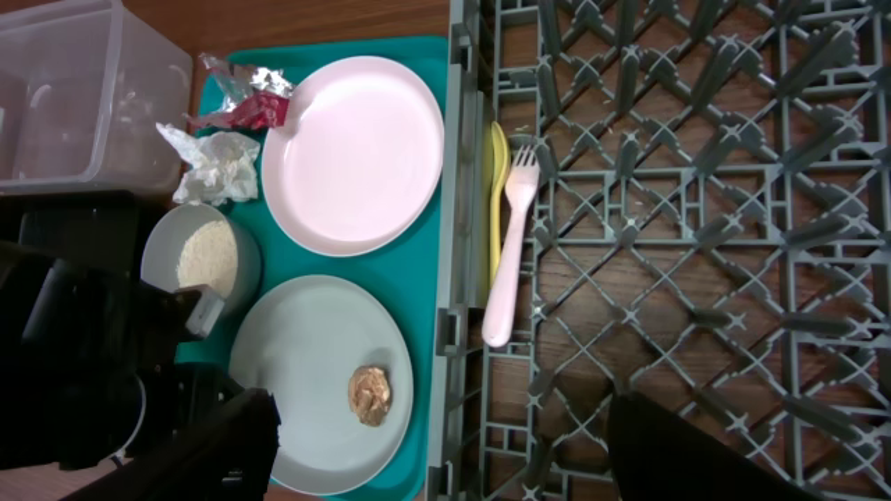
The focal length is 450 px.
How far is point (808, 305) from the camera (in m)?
0.293
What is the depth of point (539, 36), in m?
0.370
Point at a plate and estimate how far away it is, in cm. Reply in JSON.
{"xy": [354, 148], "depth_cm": 42.6}
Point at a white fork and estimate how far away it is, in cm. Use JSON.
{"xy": [521, 188], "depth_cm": 34.0}
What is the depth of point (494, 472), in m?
0.342
